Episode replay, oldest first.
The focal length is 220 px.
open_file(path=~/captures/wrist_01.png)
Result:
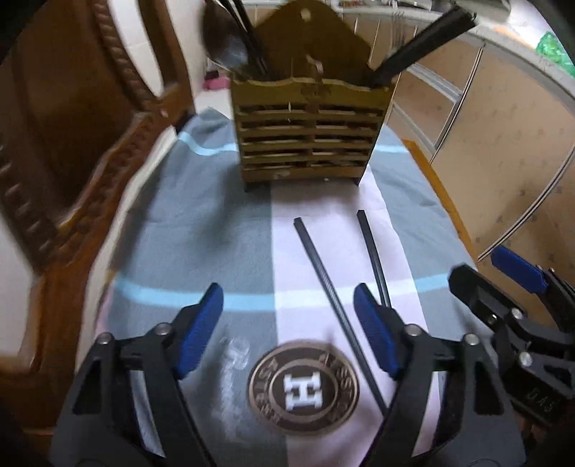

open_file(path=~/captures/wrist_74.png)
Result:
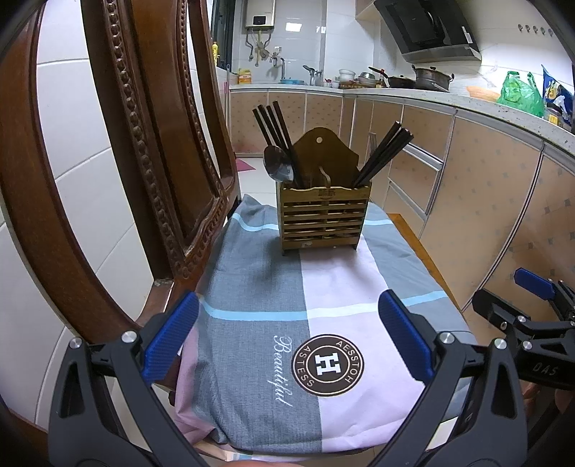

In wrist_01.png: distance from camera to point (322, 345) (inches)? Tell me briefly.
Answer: 6.4 inches or so.
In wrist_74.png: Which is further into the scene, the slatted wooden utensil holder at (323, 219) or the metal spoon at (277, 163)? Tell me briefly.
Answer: Probably the slatted wooden utensil holder.
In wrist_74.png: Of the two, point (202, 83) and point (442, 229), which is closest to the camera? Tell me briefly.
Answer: Point (202, 83) is closer.
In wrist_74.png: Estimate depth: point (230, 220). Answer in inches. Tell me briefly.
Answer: 16.4 inches or so.
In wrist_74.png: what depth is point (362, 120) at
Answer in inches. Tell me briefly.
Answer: Roughly 58.4 inches.
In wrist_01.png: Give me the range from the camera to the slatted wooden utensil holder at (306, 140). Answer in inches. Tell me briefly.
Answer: Looks like 7.4 inches.
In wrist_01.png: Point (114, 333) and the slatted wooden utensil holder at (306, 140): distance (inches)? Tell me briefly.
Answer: The distance is about 9.3 inches.
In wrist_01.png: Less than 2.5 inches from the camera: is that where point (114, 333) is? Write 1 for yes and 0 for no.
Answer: 0
